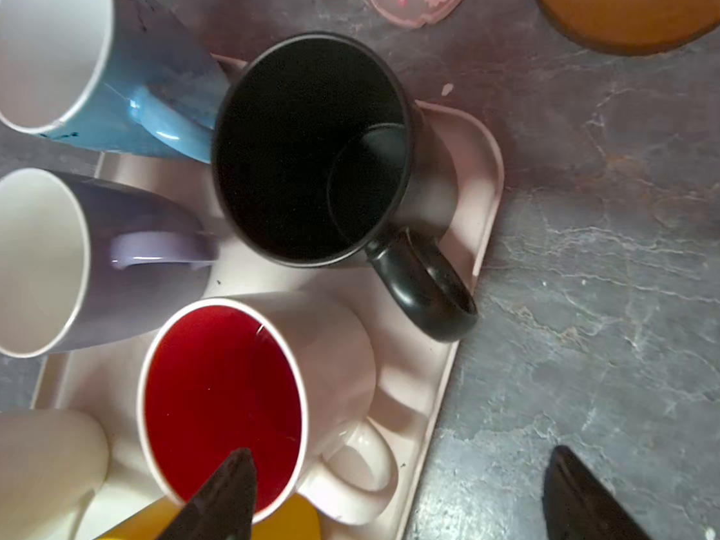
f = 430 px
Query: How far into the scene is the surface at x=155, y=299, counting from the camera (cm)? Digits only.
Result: 25
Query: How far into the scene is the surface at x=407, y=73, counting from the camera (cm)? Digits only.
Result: 24
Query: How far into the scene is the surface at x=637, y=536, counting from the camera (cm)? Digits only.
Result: 7
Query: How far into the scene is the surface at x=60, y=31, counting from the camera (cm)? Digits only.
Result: 23
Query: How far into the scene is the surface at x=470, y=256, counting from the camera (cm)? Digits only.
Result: 23
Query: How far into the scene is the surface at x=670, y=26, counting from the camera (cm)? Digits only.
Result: 18
